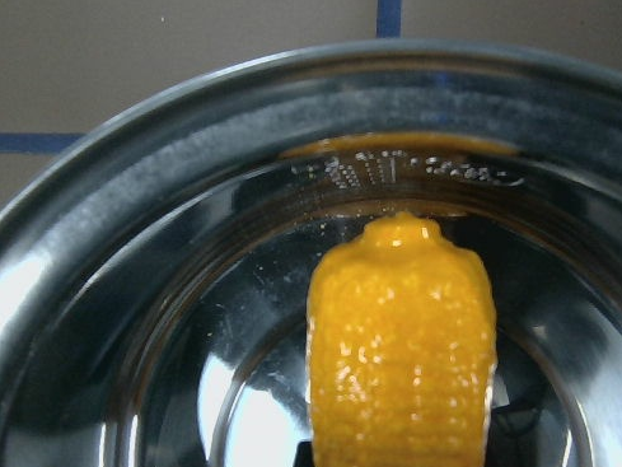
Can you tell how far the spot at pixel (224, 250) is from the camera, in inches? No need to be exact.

8 inches

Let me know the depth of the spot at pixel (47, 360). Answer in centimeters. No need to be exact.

16 centimeters

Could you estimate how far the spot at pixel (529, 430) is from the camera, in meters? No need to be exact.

0.21 meters

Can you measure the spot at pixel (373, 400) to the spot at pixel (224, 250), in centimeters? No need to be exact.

8 centimeters

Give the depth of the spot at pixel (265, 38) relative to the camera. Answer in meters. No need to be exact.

0.26 meters

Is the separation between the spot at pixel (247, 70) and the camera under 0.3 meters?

yep

